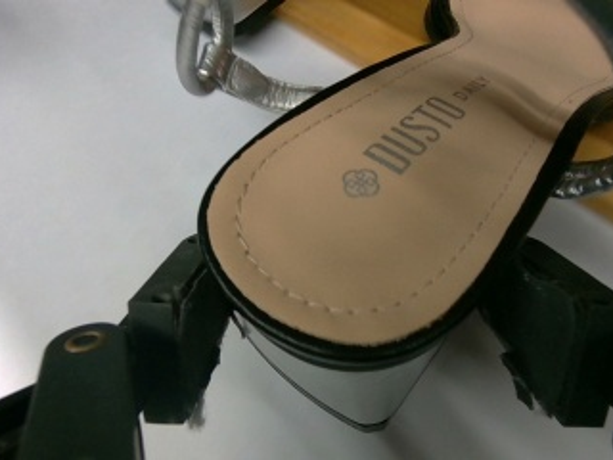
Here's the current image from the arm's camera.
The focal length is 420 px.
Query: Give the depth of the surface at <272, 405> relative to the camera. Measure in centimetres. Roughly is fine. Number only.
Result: 13
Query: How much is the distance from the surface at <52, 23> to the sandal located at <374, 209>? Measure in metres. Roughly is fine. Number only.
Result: 0.23
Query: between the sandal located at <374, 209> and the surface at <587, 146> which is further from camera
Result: surface at <587, 146>
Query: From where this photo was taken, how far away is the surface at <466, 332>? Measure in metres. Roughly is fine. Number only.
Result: 0.13
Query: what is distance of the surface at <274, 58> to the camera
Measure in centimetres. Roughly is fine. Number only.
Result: 19
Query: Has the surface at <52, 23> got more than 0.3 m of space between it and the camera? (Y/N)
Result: N
